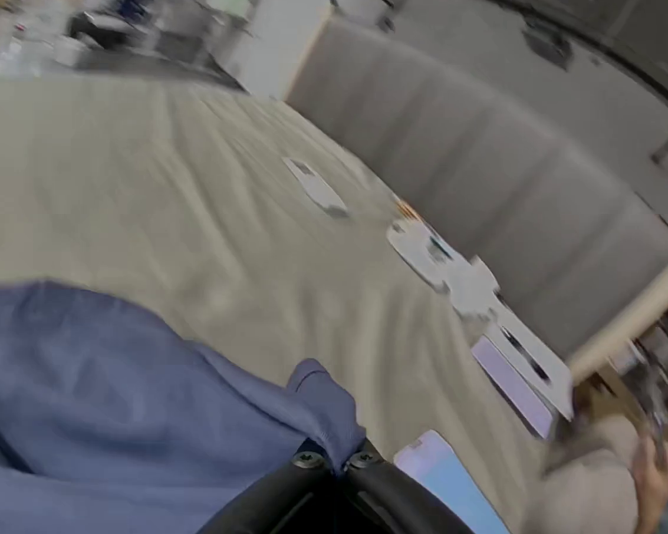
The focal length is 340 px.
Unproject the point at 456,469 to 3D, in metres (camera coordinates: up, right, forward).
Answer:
(-0.184, 0.113, 0.257)

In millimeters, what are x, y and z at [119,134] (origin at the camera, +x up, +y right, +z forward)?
(209, -326, 425)

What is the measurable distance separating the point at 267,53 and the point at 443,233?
106.41 inches

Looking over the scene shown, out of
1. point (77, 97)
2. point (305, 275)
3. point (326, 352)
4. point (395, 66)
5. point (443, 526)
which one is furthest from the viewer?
point (395, 66)

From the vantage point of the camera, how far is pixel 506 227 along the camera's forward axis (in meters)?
0.61

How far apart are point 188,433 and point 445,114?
728 mm

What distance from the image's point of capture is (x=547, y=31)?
4449mm

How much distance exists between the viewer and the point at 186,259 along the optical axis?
0.31 metres

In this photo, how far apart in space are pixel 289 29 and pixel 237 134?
239.9 cm

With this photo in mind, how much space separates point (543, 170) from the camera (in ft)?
1.79

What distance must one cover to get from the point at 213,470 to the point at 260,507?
0.350 feet

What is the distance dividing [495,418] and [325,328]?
0.23m

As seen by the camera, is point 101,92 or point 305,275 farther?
point 101,92

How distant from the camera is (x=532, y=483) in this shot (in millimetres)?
286

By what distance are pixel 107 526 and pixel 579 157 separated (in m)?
0.77

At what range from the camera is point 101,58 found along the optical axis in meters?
2.20

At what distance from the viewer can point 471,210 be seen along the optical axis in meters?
0.65

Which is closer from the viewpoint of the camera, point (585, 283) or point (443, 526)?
point (443, 526)

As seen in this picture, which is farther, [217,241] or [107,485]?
[217,241]

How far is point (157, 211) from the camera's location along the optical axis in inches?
13.33

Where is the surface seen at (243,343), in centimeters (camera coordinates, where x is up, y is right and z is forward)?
(-6.3, -7.5, 26.6)

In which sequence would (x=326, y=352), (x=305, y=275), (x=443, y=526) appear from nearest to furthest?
(x=443, y=526) < (x=326, y=352) < (x=305, y=275)

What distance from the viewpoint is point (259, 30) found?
270.3 cm
